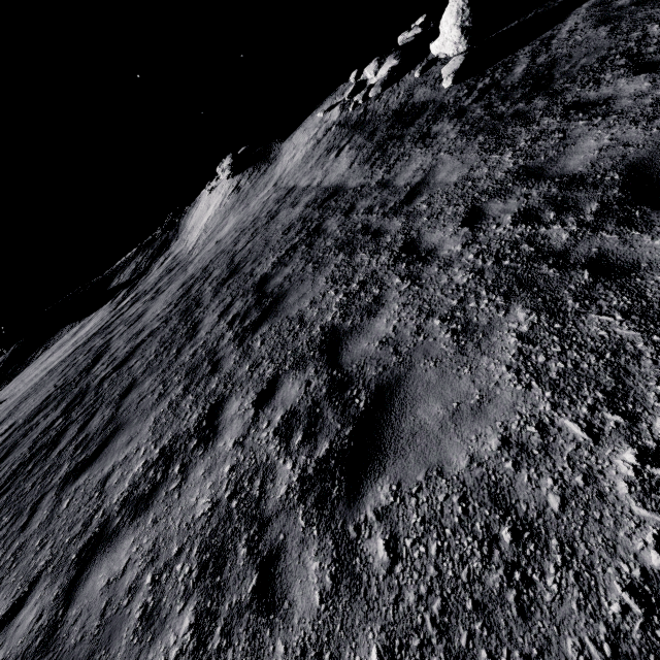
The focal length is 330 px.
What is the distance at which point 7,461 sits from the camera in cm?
881

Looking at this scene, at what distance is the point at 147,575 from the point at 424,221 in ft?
20.7

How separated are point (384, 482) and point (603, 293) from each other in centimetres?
256

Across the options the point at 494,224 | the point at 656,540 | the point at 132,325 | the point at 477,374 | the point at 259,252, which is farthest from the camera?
the point at 132,325

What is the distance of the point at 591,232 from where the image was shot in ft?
11.7

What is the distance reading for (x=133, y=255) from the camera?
122 ft

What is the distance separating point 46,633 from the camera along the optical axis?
3619 millimetres

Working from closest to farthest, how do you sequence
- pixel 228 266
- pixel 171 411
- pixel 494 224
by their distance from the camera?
pixel 494 224, pixel 171 411, pixel 228 266

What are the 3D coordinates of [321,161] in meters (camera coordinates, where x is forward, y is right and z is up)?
(14.29, -0.38, 7.30)

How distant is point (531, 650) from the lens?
1688 mm

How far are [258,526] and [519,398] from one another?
8.56 ft

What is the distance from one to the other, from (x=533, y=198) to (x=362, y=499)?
4.54 meters

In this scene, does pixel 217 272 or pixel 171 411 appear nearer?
pixel 171 411

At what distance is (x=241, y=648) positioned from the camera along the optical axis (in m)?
2.44

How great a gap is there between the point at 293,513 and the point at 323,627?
90 cm

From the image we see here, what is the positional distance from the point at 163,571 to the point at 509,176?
712 cm

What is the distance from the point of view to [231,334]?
6.93 metres

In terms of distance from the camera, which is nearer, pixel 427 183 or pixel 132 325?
pixel 427 183

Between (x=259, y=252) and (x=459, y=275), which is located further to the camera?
(x=259, y=252)

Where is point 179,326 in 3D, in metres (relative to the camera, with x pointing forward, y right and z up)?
(9.32, -4.24, 0.10)

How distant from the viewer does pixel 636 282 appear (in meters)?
2.85

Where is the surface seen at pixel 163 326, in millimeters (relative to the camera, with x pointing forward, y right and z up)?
(10289, -5193, 113)

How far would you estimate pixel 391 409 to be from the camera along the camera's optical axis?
129 inches
